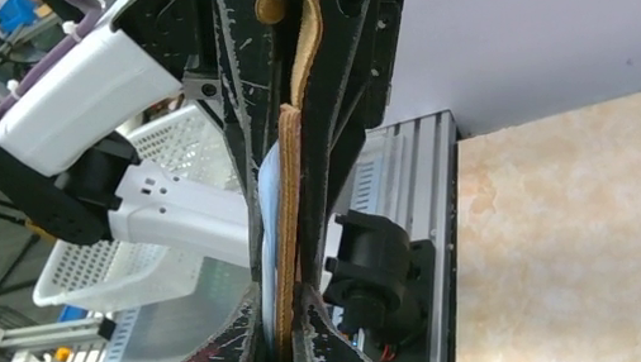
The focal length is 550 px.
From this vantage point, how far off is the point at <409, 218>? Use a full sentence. From where the picture was taken, the point at <409, 218> is about 658 mm away.
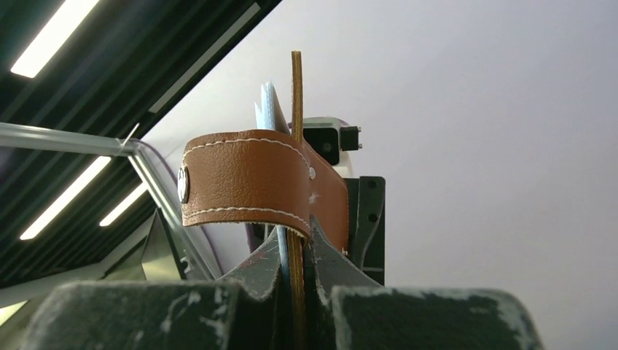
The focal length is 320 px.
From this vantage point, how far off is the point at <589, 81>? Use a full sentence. From where the picture was taken, the point at <589, 81> is about 544 mm away.
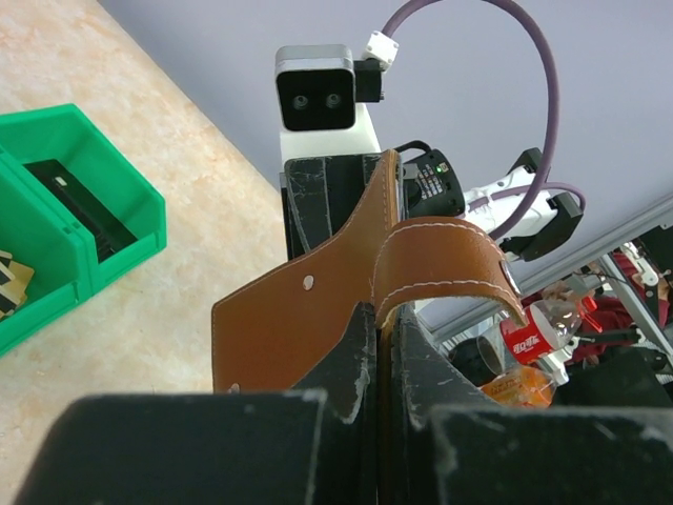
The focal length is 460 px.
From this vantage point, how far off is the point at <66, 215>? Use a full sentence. From where the picture was taken, the point at <66, 215> is about 455 mm away.
